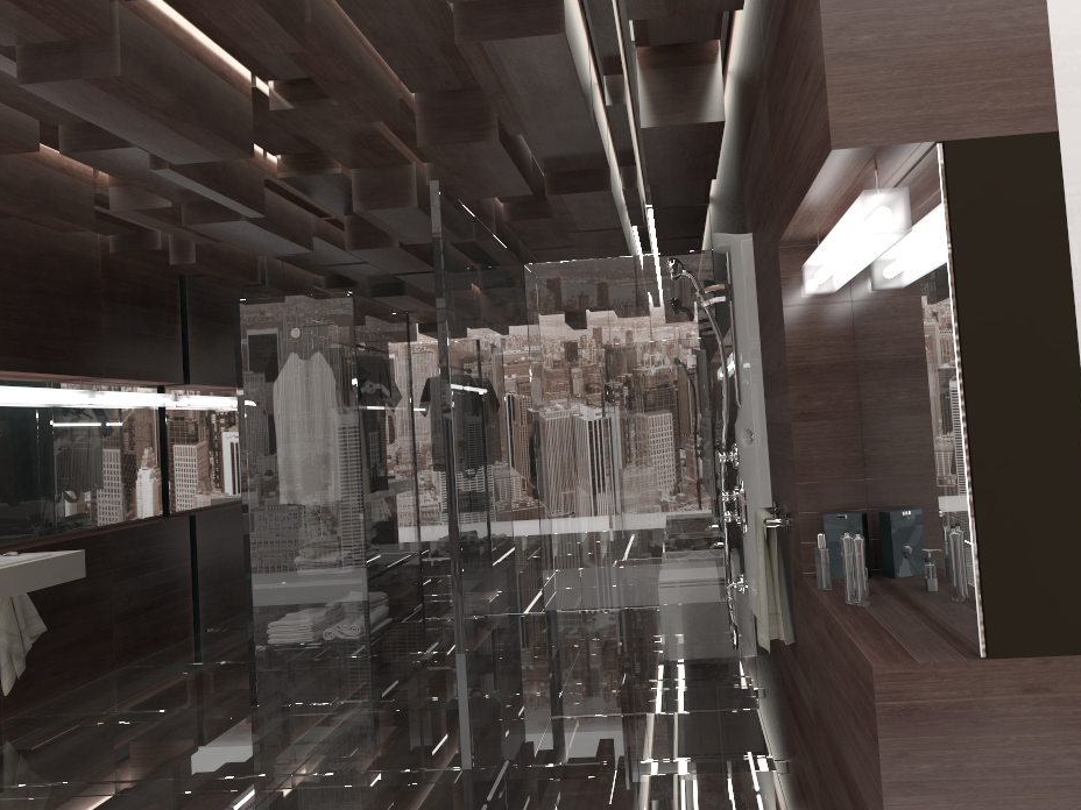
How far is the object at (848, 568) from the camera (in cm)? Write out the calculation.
Edges: (846, 531), (852, 605)
True size ≈ 17.1 cm
Apparent size = √((852 - 846)² + (605 - 531)²) = 74 px
Focal length ≈ 1030 px
Distance from the camera = focal length × true size / apparent size = 1030 × 17.1 / 74 = 238.0 cm
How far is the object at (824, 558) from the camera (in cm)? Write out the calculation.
Edges: (820, 532), (825, 589)
True size ≈ 14.5 cm
Apparent size = √((825 - 820)² + (589 - 532)²) = 57 px
Distance from the camera = focal length × true size / apparent size = 1030 × 14.5 / 57 = 262.0 cm
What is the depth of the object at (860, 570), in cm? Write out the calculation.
Edges: (857, 533), (863, 606)
True size ≈ 16.6 cm
Apparent size = √((863 - 857)² + (606 - 533)²) = 73 px
Distance from the camera = focal length × true size / apparent size = 1030 × 16.6 / 73 = 234.2 cm
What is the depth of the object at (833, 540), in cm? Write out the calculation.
Edges: (842, 511), (842, 580)
True size ≈ 18.5 cm
Apparent size = 580 - 511 = 69 px
Distance from the camera = focal length × true size / apparent size = 1030 × 18.5 / 69 = 276.2 cm
